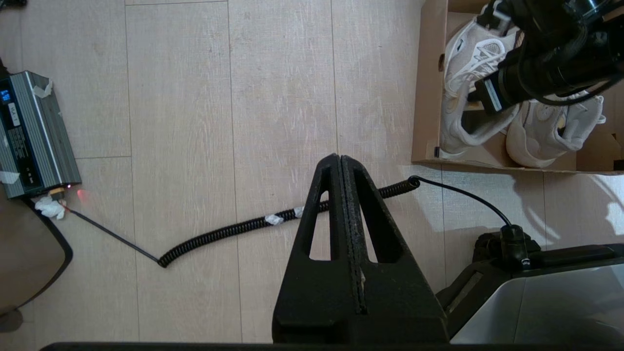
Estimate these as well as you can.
> From where the camera sits, does pixel (519,124) lie nearer than pixel (512,326)?
no
> If I drew a straight line from pixel (512,326) to pixel (519,124), how long would it be? Report lengths in inches.
Looks like 14.8 in.
> How far back from the lens is pixel (264,43)? Report lengths in inches.
Around 25.2 in.
> Could you estimate how far pixel (263,152) is from the camera? Report lengths in inches.
About 25.2 in from the camera.
